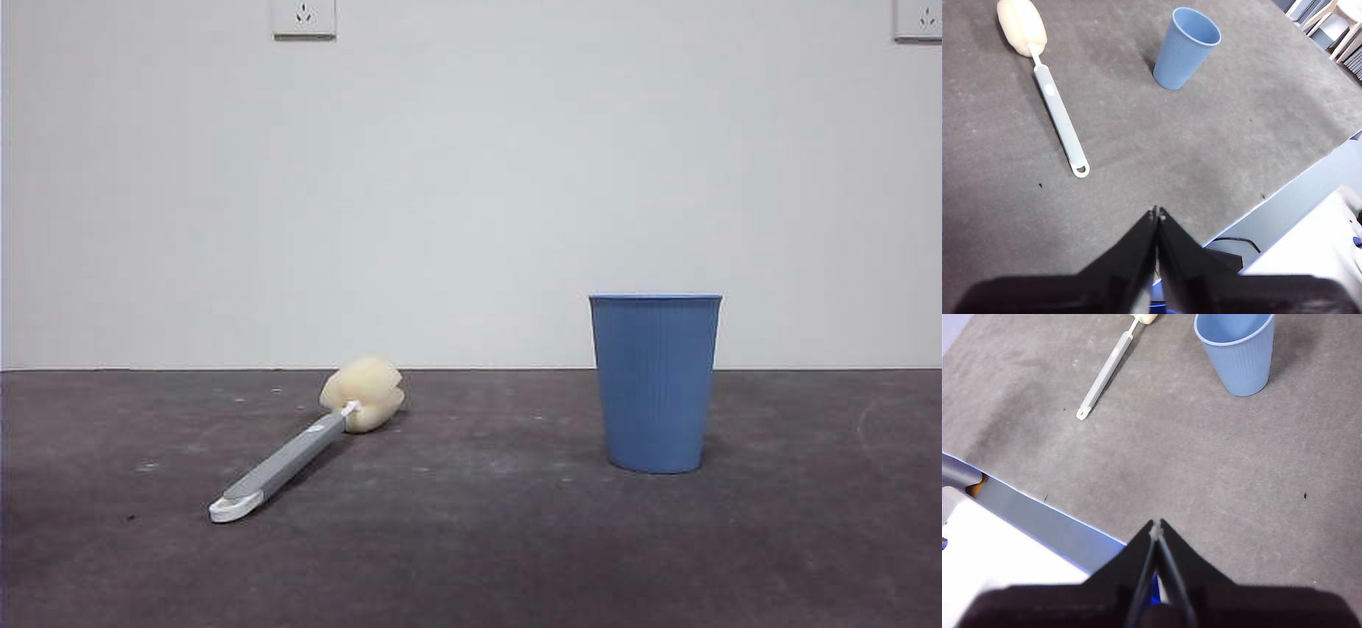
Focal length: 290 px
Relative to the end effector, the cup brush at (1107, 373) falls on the left.
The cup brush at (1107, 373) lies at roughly 483 mm from the camera.
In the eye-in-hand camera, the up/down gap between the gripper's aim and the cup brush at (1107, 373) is 46 mm up.
